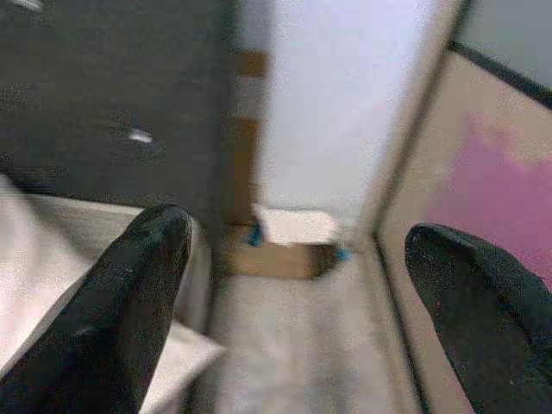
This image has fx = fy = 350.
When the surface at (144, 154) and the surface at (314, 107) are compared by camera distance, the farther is the surface at (314, 107).
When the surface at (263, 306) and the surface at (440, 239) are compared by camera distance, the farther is the surface at (263, 306).
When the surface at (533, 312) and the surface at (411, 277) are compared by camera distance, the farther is the surface at (411, 277).
